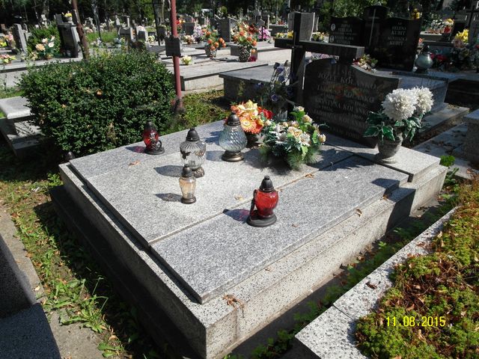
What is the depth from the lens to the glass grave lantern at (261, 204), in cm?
157.7
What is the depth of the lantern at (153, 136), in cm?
257.4
